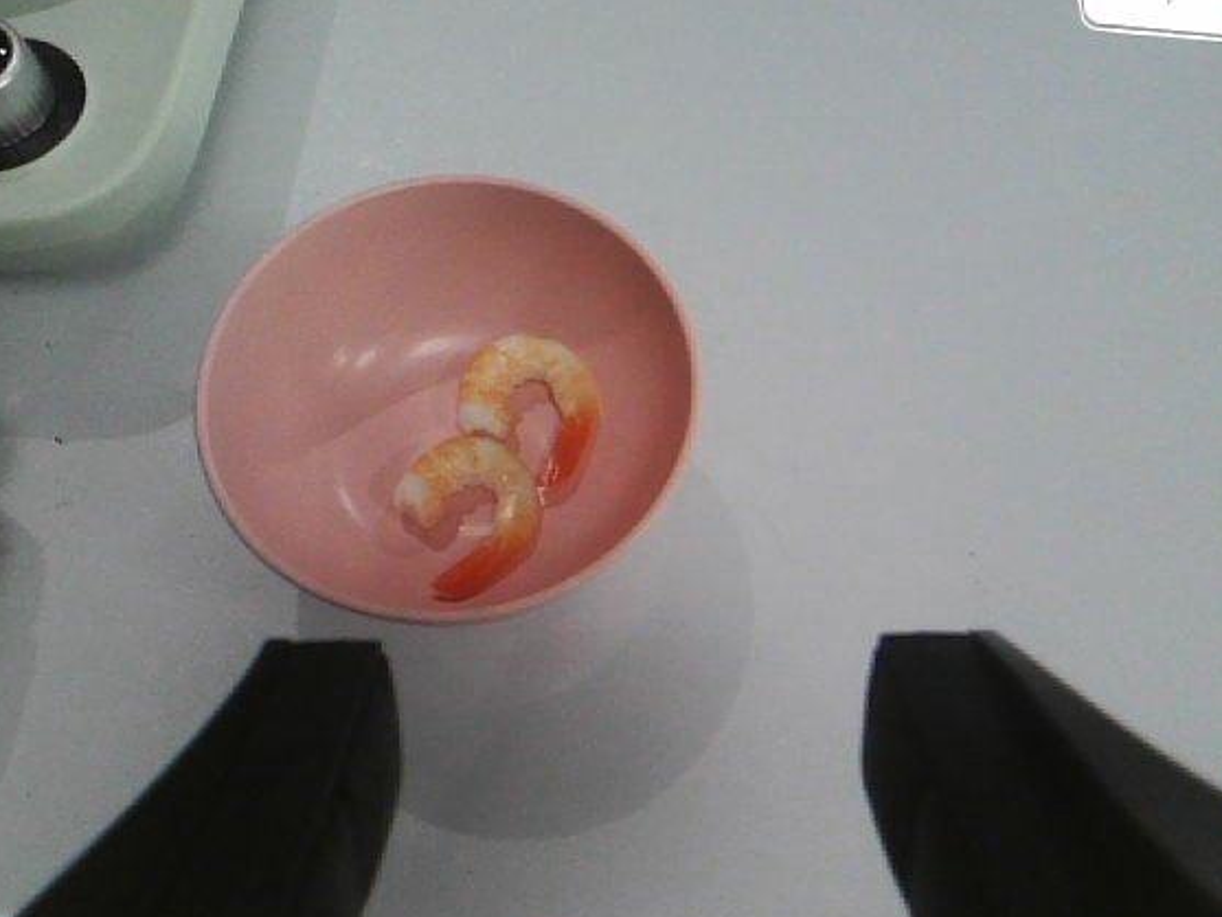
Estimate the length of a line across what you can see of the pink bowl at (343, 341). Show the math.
Real span: about 13.2 cm
Opposite edges: (198, 399), (696, 399)
Span in the image = 696 - 198 = 498 px
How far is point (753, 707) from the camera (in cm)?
31.6
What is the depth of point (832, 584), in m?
0.331
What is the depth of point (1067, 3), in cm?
43.5
